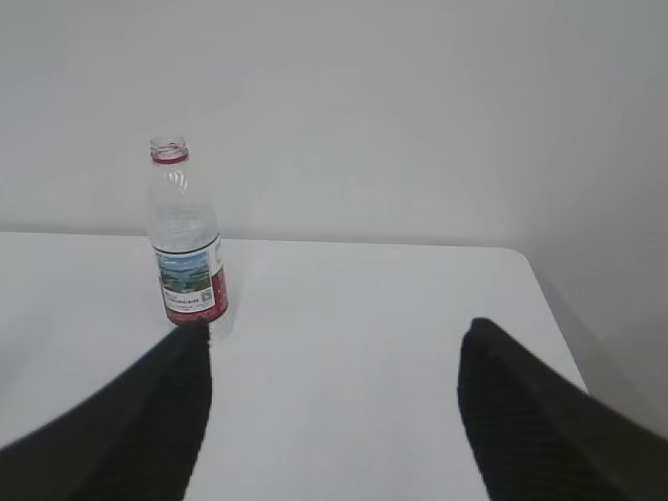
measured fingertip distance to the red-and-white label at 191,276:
15.1 inches
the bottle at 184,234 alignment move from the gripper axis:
left by 5.0 inches / down by 4.8 inches
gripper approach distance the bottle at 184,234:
12.9 inches
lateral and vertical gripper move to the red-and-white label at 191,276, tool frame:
left by 4.9 inches / down by 6.5 inches
